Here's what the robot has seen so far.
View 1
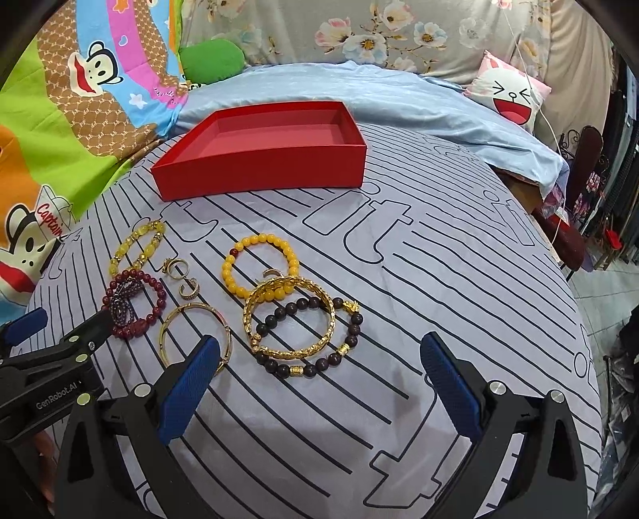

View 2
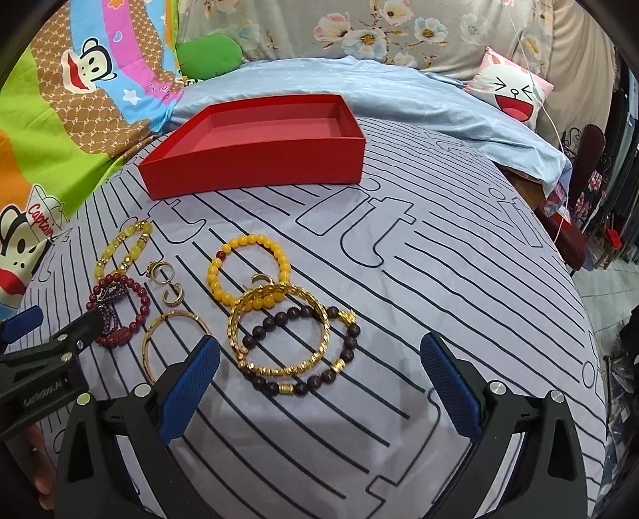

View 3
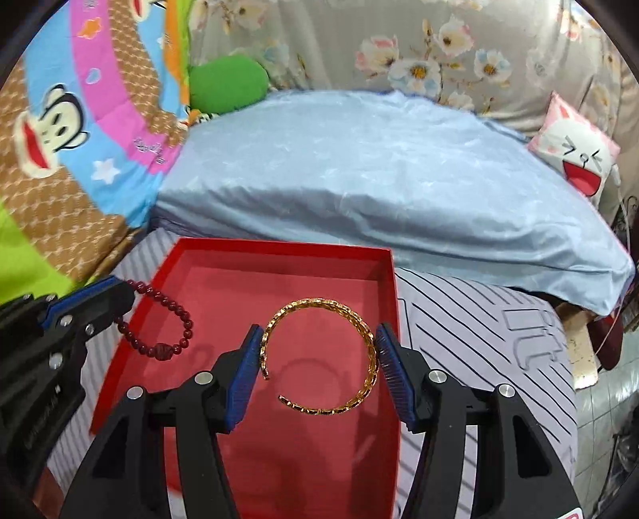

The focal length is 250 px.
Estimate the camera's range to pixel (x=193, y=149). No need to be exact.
487 millimeters
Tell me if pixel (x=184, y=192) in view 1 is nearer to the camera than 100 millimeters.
no
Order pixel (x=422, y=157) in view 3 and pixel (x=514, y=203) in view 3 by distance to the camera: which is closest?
pixel (x=514, y=203) in view 3
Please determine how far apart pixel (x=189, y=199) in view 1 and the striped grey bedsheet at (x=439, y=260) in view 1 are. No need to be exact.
276 millimeters
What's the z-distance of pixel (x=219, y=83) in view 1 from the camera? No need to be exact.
752 millimeters
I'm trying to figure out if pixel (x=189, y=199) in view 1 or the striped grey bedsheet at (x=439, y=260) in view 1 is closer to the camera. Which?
the striped grey bedsheet at (x=439, y=260) in view 1
